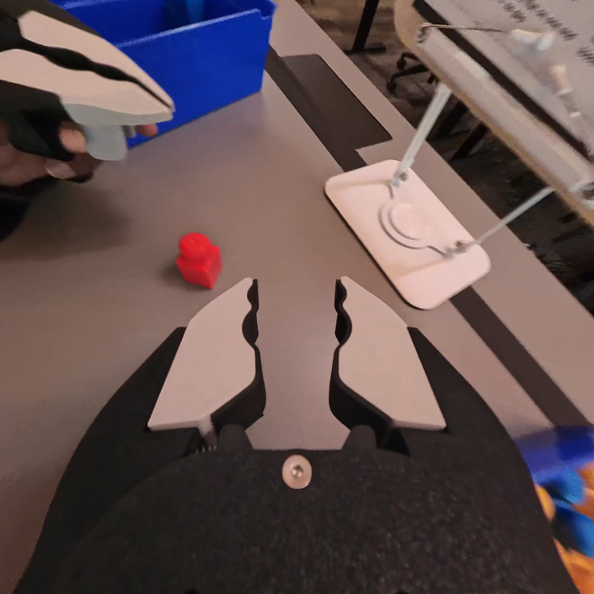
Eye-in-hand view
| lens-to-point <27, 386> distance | 206 millimeters |
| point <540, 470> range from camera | 159 millimeters |
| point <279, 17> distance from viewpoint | 524 millimeters |
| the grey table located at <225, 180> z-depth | 330 millimeters |
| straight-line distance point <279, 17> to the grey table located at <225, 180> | 478 millimeters |
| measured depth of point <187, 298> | 259 millimeters |
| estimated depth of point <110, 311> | 241 millimeters |
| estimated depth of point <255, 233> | 306 millimeters |
